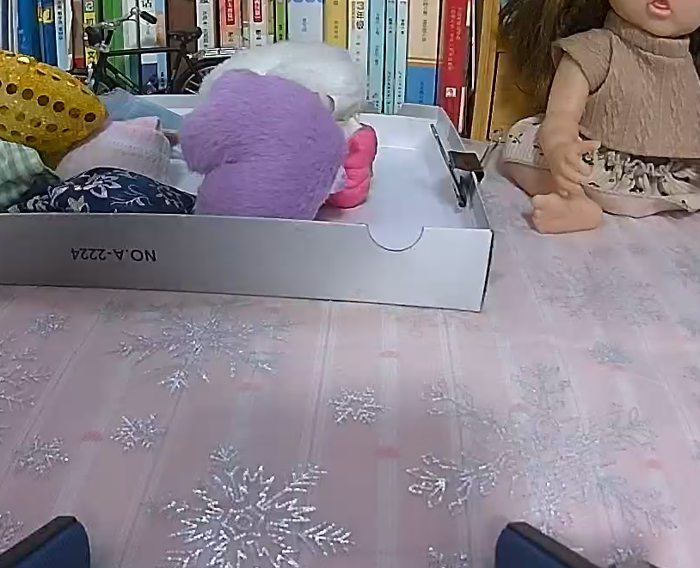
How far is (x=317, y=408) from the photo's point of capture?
0.194 m

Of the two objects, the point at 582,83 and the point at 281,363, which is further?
the point at 582,83

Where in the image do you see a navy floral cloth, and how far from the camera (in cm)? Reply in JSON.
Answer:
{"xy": [107, 193], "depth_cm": 26.4}

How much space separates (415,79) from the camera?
486mm

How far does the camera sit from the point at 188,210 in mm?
299

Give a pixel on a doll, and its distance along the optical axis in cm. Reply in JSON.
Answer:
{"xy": [640, 68], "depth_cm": 36.0}

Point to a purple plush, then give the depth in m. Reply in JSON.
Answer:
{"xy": [263, 149], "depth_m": 0.266}

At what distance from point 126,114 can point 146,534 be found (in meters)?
0.272

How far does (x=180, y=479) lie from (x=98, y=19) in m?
0.408

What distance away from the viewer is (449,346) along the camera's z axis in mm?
229

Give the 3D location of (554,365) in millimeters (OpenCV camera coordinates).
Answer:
(75, 28, 226)

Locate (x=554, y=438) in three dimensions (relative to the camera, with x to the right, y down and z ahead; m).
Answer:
(0.065, 0.047, 0.190)

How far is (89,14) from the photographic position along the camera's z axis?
0.434 meters

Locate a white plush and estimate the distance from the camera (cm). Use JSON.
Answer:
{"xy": [305, 63], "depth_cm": 31.4}

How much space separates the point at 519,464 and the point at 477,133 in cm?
33.7

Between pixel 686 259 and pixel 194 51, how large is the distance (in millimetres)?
374

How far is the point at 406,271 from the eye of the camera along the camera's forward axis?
24.2 cm

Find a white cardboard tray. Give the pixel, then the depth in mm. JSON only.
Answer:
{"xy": [168, 270], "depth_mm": 245}

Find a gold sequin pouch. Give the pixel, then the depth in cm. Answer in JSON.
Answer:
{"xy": [30, 98], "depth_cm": 28.3}

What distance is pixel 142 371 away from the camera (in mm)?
204

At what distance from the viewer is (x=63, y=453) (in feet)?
0.555

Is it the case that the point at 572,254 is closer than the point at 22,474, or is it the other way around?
the point at 22,474

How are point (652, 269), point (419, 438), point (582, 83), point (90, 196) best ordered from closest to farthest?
point (419, 438) → point (90, 196) → point (652, 269) → point (582, 83)
